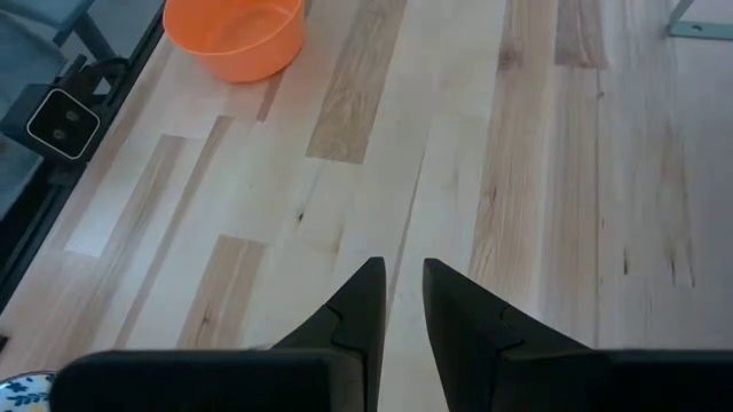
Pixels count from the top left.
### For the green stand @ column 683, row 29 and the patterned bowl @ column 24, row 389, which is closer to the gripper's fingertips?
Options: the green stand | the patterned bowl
the patterned bowl

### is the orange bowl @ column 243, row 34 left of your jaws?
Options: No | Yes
Yes

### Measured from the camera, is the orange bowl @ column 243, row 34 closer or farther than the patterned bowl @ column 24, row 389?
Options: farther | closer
farther

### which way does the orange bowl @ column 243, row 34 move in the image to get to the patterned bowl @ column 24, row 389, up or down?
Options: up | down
down

